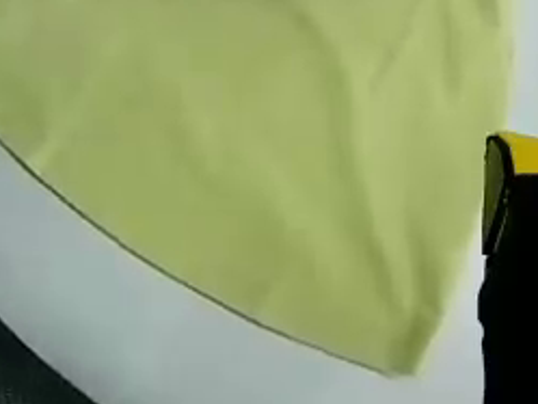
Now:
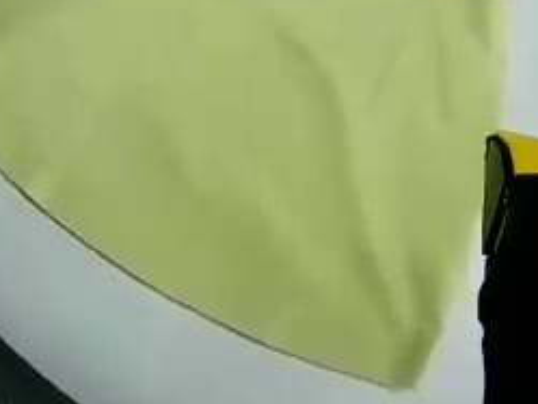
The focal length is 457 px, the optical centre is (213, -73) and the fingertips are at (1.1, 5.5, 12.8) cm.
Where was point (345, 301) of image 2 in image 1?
[346, 281]
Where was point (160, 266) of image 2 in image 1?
[164, 244]
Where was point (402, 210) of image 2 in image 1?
[406, 190]
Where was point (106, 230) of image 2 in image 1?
[111, 205]
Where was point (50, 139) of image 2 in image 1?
[55, 111]
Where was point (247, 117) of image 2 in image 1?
[254, 93]
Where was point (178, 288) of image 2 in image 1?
[180, 266]
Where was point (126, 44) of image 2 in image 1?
[134, 16]
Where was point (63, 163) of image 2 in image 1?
[67, 134]
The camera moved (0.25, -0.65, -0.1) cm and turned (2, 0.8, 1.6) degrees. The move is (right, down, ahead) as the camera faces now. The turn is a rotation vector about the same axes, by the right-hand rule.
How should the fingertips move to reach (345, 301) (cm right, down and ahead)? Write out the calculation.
In image 1: (346, 281)
Lens distortion: too large to triangulate
Depth by eye ≈ 13.3 cm
Right of the camera ≈ 5.4 cm
Down from the camera ≈ 15.2 cm
From the fingertips = (right, down, depth) - fingertips = (5.4, 15.2, 13.3) - (1.1, 5.5, 12.8) = (4.3, 9.7, 0.5) cm
Between the fingers? no
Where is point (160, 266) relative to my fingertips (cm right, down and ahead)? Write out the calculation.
In image 1: (164, 244)
Lens distortion: too large to triangulate
Depth by eye ≈ 15.8 cm
Right of the camera ≈ -2.3 cm
Down from the camera ≈ 14.8 cm
From the fingertips = (right, down, depth) - fingertips = (-2.3, 14.8, 15.8) - (1.1, 5.5, 12.8) = (-3.4, 9.3, 3.0) cm
Between the fingers? no
